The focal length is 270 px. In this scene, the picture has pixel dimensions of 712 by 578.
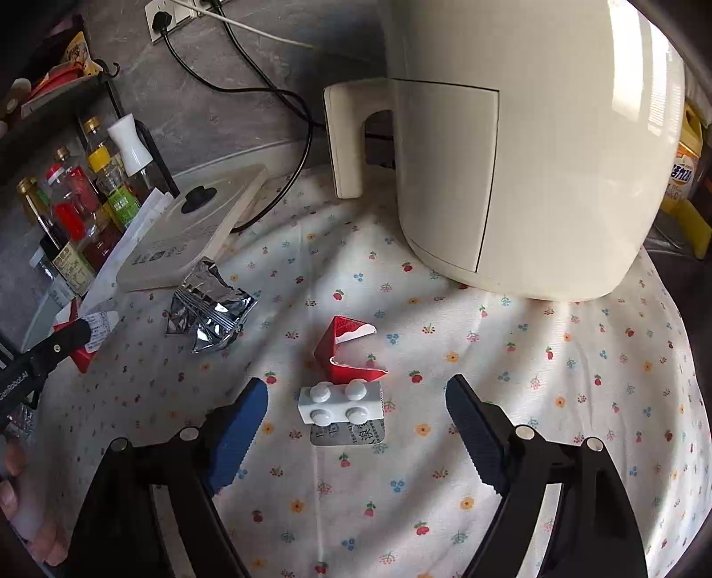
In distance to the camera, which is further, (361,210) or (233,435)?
(361,210)

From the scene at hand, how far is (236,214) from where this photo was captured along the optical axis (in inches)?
10.73

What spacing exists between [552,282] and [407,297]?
0.10 meters

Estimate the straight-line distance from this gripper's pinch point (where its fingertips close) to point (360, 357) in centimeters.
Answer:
3.4

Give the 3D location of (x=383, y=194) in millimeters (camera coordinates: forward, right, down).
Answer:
(249, 27, -106)

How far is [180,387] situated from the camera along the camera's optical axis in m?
0.17

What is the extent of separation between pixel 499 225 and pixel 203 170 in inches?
17.31

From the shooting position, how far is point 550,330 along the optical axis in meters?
0.14

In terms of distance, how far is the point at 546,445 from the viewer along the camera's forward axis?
6.0cm

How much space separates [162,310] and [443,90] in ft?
0.92

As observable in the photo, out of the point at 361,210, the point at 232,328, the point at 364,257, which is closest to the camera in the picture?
the point at 232,328

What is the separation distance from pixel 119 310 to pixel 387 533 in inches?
13.35

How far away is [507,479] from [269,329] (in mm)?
169

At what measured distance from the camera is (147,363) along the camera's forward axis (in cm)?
18.8

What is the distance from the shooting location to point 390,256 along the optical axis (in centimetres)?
20.7

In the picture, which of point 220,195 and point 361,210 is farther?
point 220,195

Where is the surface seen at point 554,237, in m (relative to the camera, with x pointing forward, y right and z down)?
(0.117, 0.109, -0.037)

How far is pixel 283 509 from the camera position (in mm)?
113

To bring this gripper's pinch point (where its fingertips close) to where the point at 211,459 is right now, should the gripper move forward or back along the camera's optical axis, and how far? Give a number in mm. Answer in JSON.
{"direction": "back", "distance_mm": 66}

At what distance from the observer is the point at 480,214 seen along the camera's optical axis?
0.419 ft

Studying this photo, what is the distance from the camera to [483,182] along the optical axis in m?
0.11

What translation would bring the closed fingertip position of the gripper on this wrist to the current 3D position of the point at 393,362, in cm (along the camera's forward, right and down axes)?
(2.9, 2.1, -0.3)

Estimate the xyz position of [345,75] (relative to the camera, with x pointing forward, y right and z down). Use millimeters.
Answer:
(248, -12, -281)

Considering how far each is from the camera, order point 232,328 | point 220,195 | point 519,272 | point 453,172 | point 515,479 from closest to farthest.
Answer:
1. point 515,479
2. point 453,172
3. point 519,272
4. point 232,328
5. point 220,195

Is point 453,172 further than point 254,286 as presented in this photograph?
No

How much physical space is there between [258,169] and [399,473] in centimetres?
38.0

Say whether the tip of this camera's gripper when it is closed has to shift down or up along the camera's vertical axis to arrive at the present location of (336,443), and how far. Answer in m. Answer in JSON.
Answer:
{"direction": "down", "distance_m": 0.038}
